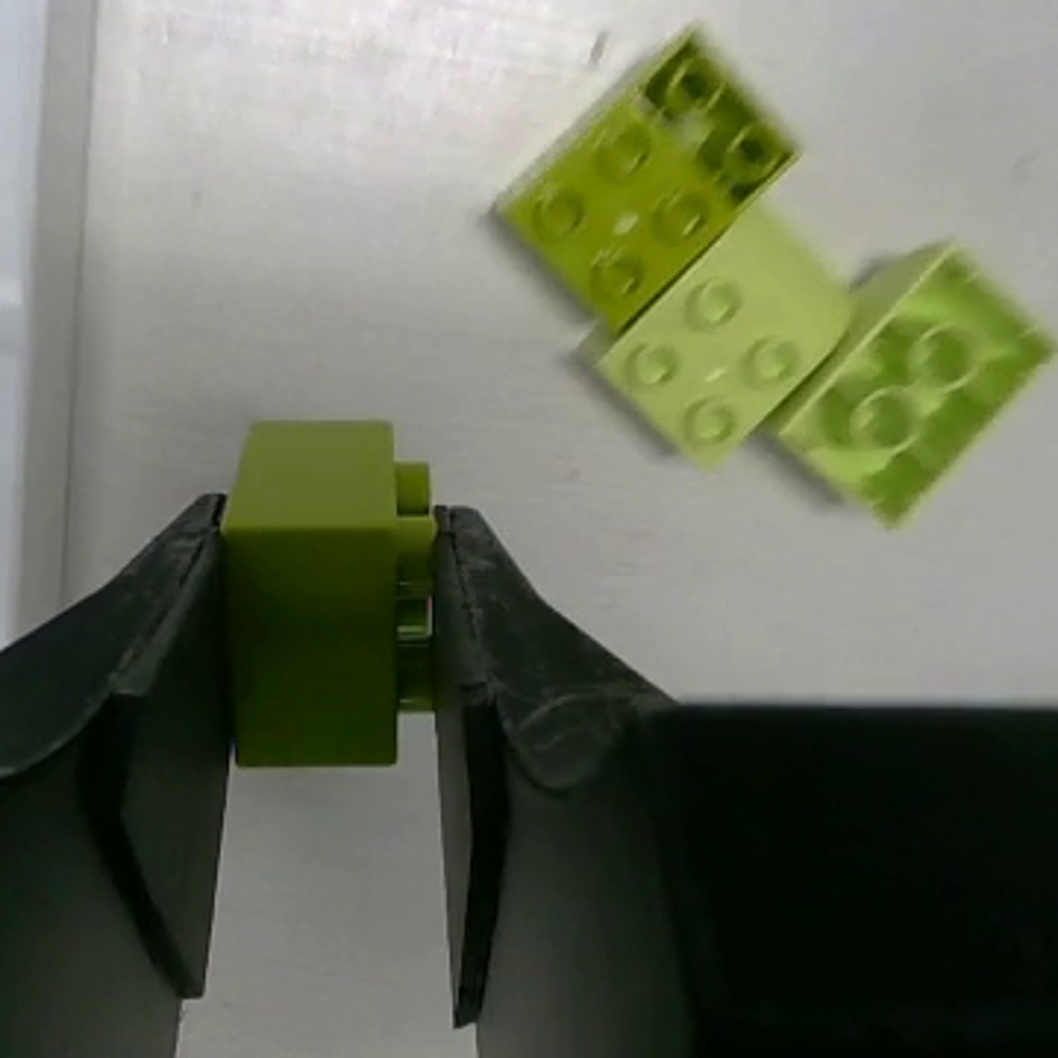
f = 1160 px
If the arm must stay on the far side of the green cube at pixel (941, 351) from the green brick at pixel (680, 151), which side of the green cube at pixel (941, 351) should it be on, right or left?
right
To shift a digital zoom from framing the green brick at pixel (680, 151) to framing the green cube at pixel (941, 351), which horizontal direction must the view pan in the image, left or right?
right
